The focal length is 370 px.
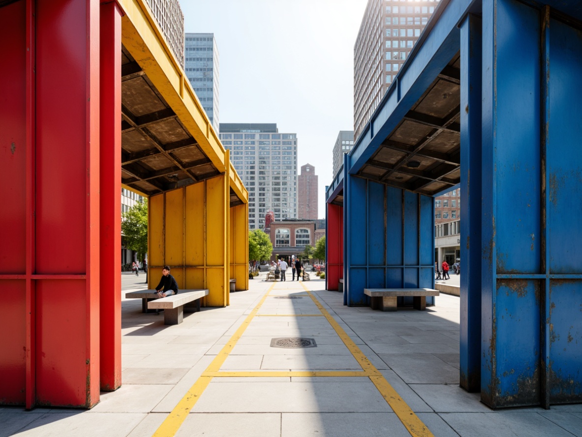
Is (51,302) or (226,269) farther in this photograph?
(226,269)

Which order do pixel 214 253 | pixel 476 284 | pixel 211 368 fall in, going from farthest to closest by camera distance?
1. pixel 214 253
2. pixel 211 368
3. pixel 476 284

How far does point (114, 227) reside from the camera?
4850 mm

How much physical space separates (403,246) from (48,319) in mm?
11692

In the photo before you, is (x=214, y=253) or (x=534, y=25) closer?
(x=534, y=25)

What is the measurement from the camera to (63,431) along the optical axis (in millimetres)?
3703

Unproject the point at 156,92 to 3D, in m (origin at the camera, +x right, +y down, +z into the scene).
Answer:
(-2.77, -2.59, 7.55)

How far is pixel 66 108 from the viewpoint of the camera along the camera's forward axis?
174 inches

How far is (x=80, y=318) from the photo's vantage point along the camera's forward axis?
14.0 ft

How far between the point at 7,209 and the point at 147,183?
26.4 feet

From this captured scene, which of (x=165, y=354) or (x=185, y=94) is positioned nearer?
(x=165, y=354)

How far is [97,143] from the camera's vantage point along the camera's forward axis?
14.9 feet

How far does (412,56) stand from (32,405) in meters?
8.06

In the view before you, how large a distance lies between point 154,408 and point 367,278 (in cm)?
1023

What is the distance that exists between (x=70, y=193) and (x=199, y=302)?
830 cm

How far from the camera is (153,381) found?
5210mm

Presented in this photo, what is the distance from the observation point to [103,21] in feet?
15.8

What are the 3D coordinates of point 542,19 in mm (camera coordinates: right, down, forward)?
(3156, -2490, 4588)

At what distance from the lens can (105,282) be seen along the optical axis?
15.9 feet

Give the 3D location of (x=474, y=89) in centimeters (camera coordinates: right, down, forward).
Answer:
(248, -175, 494)

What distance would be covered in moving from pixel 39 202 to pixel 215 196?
28.6 feet

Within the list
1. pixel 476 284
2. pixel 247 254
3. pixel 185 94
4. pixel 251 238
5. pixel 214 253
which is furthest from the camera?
pixel 251 238

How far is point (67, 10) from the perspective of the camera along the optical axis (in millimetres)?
4409
